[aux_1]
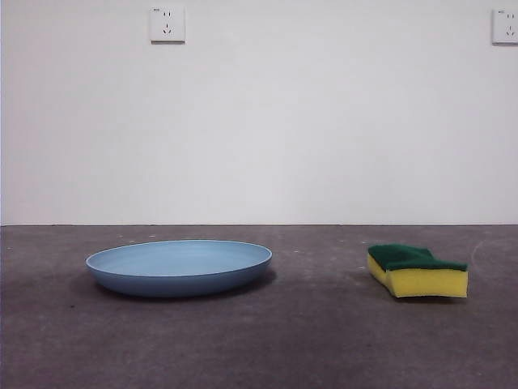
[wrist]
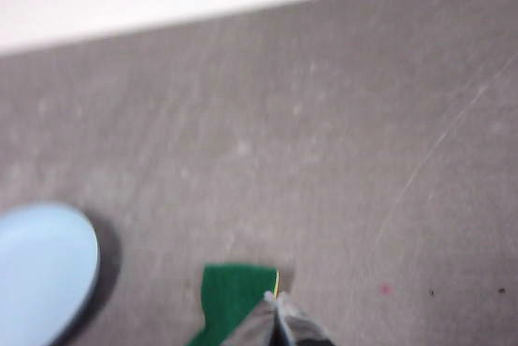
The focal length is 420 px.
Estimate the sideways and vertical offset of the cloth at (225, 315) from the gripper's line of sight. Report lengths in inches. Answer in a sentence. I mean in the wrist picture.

Slide 1.7 inches to the left and 4.8 inches down.

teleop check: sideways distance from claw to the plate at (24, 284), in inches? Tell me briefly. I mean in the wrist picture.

Should be 10.3 inches to the left.

